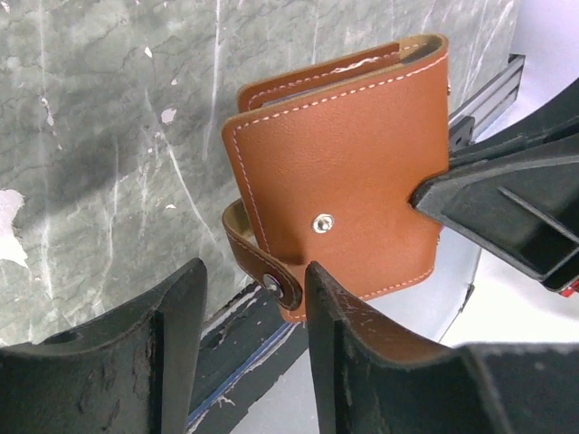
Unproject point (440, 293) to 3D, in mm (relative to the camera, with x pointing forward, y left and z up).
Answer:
(706, -267, -136)

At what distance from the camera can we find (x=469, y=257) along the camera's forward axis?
792mm

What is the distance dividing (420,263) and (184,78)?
0.137 meters

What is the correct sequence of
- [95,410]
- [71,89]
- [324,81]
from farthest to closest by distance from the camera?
[71,89], [324,81], [95,410]

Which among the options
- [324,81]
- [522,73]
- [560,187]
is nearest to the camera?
[324,81]

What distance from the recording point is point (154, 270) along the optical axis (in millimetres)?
206

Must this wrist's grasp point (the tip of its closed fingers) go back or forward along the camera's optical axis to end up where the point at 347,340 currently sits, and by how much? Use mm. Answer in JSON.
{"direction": "back", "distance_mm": 73}

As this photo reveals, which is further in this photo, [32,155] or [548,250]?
[548,250]

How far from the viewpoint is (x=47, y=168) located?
149 mm

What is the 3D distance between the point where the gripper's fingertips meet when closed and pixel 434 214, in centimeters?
7.4

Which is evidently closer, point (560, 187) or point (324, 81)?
point (324, 81)

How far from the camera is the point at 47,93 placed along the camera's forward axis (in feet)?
0.459

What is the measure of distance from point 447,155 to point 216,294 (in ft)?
0.537

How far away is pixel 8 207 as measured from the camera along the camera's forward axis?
0.143m

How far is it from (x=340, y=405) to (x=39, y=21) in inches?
6.03

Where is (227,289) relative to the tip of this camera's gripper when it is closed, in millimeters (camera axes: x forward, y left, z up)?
(109, 28, -30)

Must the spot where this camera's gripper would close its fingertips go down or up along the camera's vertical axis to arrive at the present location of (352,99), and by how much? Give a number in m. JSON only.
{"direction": "up", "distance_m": 0.054}

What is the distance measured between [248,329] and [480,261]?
854mm

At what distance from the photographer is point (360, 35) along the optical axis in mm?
272

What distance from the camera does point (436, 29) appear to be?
352mm

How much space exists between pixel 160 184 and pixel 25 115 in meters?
0.066

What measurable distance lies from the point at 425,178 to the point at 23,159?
0.152 m

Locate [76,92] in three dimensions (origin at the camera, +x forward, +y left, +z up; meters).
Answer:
(0.147, 0.083, 0.048)

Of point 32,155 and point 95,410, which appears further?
point 32,155

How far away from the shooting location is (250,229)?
150 mm

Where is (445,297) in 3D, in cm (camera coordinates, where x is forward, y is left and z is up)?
(75.1, -29.4, -15.3)

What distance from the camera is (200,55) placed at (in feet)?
0.601
